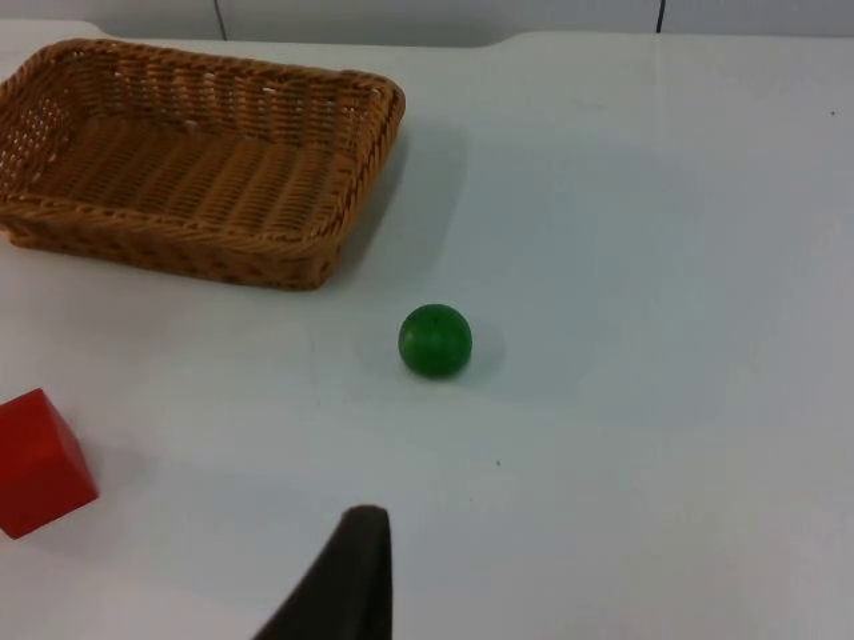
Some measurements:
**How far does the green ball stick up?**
3.7cm

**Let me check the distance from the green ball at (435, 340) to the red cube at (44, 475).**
21.0cm

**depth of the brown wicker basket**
61.5cm

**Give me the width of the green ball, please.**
4.1cm

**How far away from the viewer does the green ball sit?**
45.5cm

